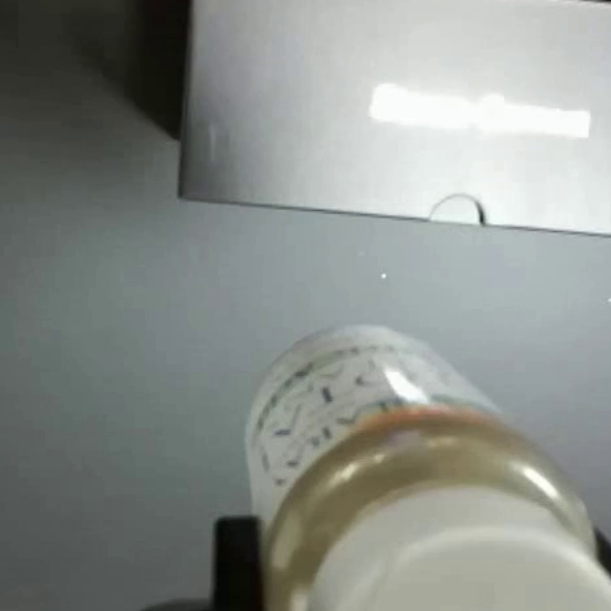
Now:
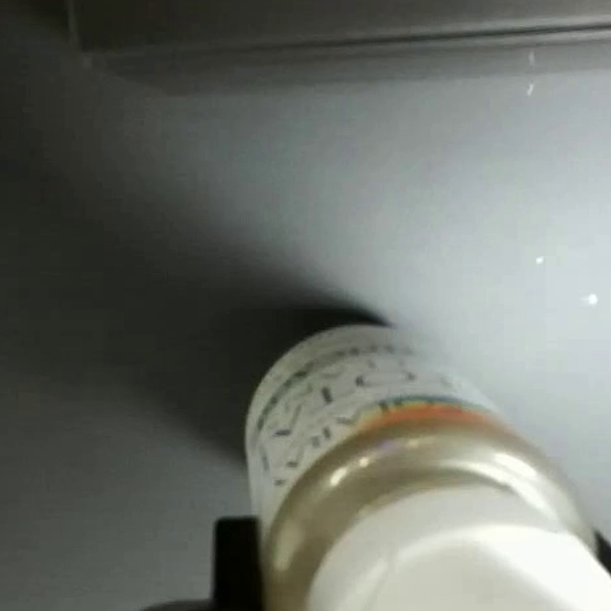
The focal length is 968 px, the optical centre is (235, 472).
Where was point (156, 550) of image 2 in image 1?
[147, 376]
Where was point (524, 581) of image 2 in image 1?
moved
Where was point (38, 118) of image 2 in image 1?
[120, 146]
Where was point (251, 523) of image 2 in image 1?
on the gripper
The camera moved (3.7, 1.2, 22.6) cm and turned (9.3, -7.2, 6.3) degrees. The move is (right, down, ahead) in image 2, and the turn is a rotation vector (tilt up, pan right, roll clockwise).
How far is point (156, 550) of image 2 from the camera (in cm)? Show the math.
Match in image 1: (147, 376)
Lens distortion: small
With the camera's turn undone = (147, 376) rotated by (-9.3, 7.2, -6.3) degrees = (268, 537)
Disparity in x = 268 − 156 = 112 px
Pixels from centre = 268 − 235 = 33 px
Depth = (focal length × move right − pixels from centre × move ahead) ÷ disparity = (968 × 3.7 − 33 × 22.6) ÷ 112 = (3581.6 − 745.8) ÷ 112 = 2835.8 ÷ 112 = 25.3 cm
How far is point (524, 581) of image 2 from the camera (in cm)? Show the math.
Match in image 1: it moved, so can't triangulate
Estimated depth ≈ 12.5 cm
